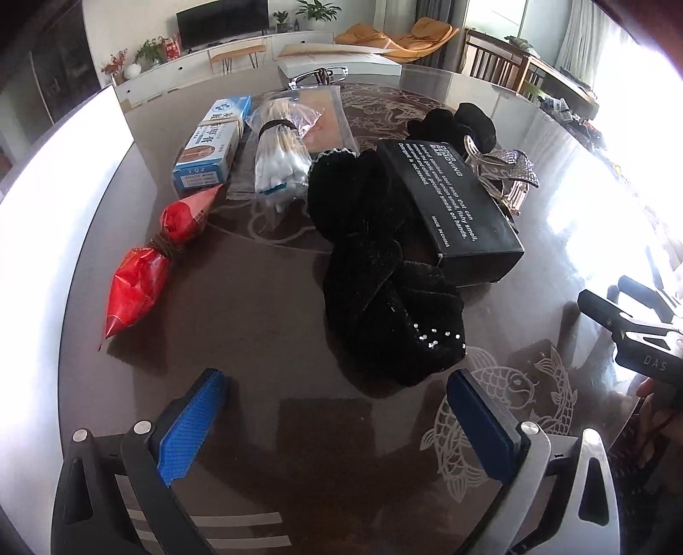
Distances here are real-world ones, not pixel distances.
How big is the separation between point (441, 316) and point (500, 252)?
5.4cm

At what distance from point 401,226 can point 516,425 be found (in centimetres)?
9.7

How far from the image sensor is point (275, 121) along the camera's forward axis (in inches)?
6.17

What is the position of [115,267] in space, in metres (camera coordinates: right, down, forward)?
(-0.164, -0.022, 0.147)

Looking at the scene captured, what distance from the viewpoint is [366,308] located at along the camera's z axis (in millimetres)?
99

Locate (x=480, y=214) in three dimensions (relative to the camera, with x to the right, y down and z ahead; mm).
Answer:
(81, -45, 125)

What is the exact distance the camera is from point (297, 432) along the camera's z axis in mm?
108

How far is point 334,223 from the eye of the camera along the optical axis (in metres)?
0.119

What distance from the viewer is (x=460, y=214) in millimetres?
123

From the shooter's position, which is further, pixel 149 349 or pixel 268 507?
pixel 149 349

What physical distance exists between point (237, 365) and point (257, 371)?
0.036 feet

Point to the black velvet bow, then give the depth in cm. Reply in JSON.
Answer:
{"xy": [384, 295], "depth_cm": 9.8}

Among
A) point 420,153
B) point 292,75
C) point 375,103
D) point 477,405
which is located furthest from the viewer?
point 292,75

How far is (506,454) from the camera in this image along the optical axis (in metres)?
0.056

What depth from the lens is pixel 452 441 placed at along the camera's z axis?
0.106 meters

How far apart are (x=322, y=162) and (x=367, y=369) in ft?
0.331

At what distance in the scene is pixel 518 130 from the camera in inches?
11.28

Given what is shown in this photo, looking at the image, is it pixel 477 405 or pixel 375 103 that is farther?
pixel 375 103
